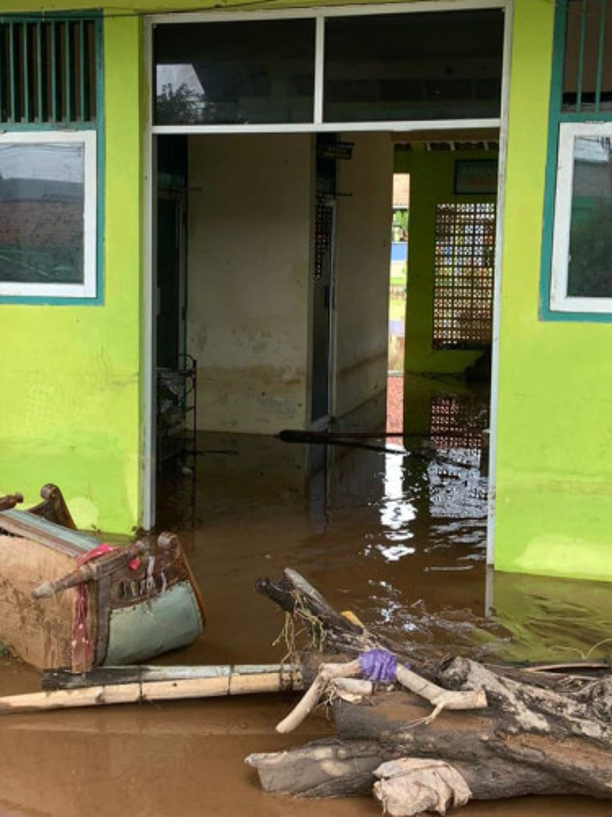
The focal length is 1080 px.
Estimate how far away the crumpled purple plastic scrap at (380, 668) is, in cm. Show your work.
Edges: (358, 663), (397, 663)
Real span ≈ 13.0 cm
Apparent span = 397 - 358 = 39 px
Depth = focal length · real span / apparent span = 1080 · 13.0 / 39 = 360.0 cm
